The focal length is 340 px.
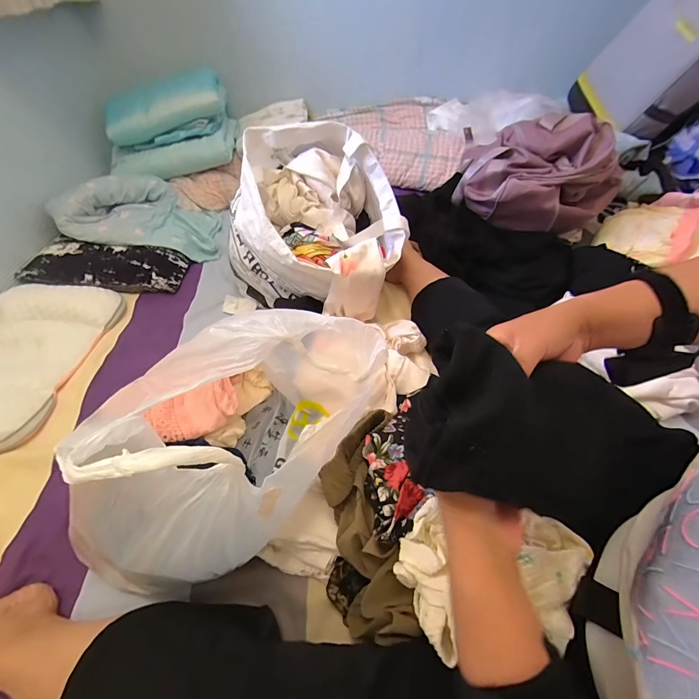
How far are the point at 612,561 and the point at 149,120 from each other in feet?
4.765

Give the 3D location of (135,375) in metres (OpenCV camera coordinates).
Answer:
(-0.469, 0.056, 0.741)

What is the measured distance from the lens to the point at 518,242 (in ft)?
2.646

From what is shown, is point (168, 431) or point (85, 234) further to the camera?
point (85, 234)

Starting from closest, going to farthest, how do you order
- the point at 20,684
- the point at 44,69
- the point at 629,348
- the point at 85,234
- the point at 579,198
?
the point at 629,348 < the point at 20,684 < the point at 579,198 < the point at 85,234 < the point at 44,69

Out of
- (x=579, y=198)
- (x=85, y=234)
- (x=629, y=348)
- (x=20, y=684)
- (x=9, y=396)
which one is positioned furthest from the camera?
(x=85, y=234)

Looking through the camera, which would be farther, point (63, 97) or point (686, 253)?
point (63, 97)

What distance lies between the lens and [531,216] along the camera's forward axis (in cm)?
76.6

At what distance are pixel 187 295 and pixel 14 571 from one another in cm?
60.9

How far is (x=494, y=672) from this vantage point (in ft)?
0.678

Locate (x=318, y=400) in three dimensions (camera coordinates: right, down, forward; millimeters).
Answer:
(-50, 82, 543)

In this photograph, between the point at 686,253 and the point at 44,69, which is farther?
the point at 44,69

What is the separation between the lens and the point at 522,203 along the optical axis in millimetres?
744

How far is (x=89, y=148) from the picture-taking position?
1.117 m

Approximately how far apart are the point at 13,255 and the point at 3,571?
29.59 inches

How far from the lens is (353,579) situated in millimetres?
435

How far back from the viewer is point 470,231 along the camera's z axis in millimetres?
834

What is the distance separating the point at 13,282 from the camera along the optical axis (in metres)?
0.841

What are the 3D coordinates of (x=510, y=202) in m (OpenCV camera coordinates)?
(0.358, -0.327, 0.751)

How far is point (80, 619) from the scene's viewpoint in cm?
43.9

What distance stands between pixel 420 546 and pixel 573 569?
14.4 cm

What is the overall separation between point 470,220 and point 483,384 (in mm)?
719

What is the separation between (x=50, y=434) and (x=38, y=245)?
561 mm
